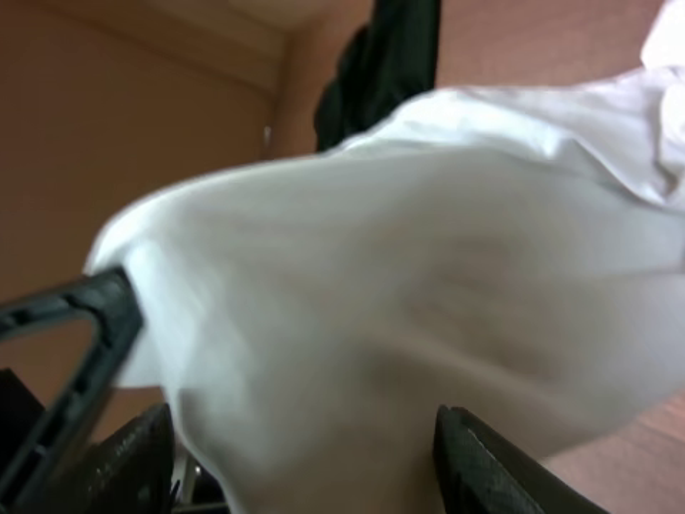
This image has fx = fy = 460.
Q: In this photo, does the point at column 122, row 371 lie less than 6.5cm from the point the shot was taken from?
A. No
B. Yes
A: A
Q: What's the camera-distance offset of the point at column 211, row 476 beyond the point at column 136, row 443? Use cm.
A: 2.6cm
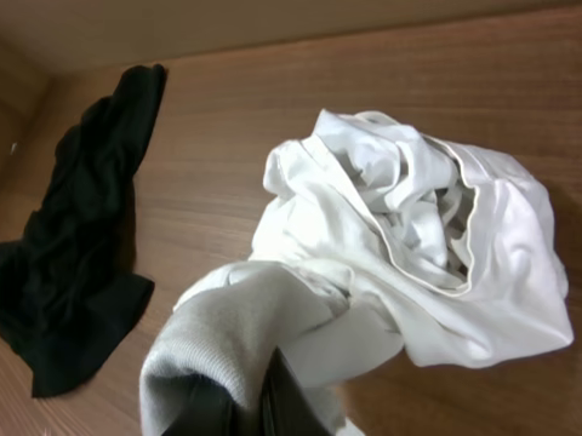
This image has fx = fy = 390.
Q: In this photo, does the point at column 359, row 395 lie less than 20cm from the point the shot was taken from?
A. No
B. Yes
A: A
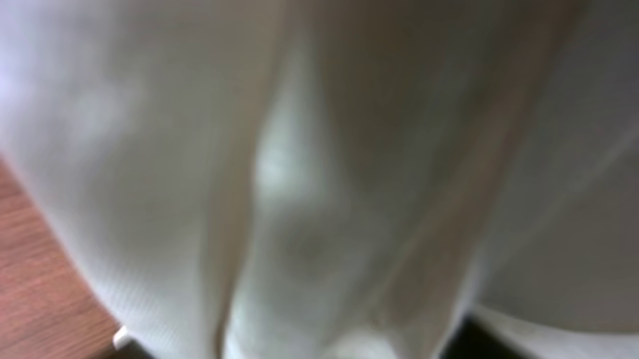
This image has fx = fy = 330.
Q: In this photo, does the point at column 18, row 332 lie less than 40cm from the point the shot was taken from?
A. No
B. Yes
A: B
